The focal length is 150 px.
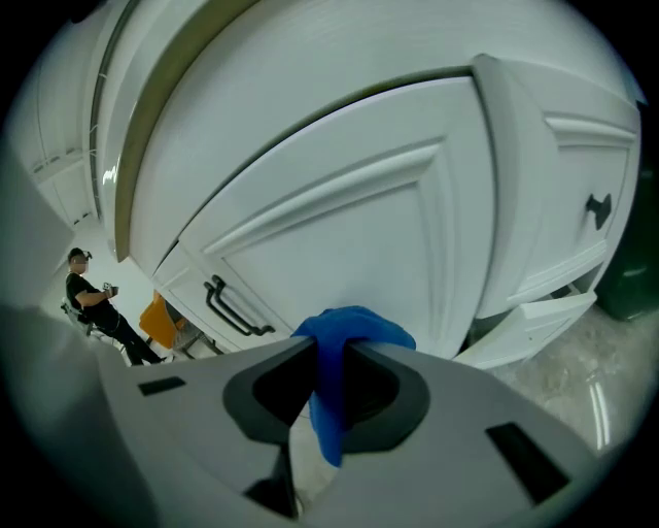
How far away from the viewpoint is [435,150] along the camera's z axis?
0.210 ft

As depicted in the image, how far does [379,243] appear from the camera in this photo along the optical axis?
4.31 inches

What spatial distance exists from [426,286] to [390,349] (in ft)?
0.251

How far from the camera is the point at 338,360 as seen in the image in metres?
0.093

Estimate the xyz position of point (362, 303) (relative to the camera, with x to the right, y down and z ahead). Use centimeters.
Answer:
(3.3, 4.4, 15.7)

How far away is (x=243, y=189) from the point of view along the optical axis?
96 millimetres

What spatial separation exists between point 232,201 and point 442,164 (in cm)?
14.4

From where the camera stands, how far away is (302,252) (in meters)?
0.127

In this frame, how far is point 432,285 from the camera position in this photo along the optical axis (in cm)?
12.5

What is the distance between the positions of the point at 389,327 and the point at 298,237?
98 millimetres

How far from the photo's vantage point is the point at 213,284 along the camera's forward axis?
18.6 cm

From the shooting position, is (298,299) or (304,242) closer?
(304,242)

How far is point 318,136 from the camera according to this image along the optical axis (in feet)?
0.233

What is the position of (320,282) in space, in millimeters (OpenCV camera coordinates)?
(-10, 20, 146)

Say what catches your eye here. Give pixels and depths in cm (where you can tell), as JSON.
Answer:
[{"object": "blue cloth", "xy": [330, 371], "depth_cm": 9.1}, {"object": "knob", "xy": [599, 209]}, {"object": "white panelled cabinet door", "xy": [360, 228], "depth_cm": 10.4}]

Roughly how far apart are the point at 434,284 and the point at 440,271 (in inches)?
0.60

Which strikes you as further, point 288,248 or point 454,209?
point 288,248

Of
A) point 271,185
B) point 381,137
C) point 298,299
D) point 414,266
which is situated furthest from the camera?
point 298,299
